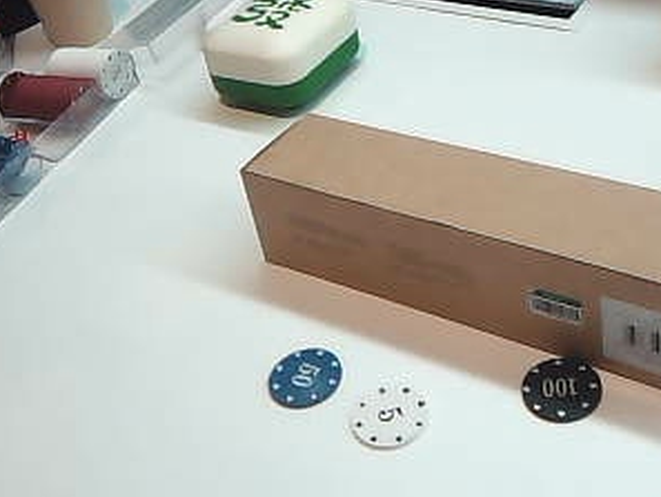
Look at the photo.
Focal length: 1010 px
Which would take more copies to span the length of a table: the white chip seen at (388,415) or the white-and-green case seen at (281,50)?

the white chip

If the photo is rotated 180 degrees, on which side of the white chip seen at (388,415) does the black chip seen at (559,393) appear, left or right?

left

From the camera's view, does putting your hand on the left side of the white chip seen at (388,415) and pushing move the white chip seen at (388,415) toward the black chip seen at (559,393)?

yes

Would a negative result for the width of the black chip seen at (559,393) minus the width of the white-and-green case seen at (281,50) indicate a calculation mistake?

no

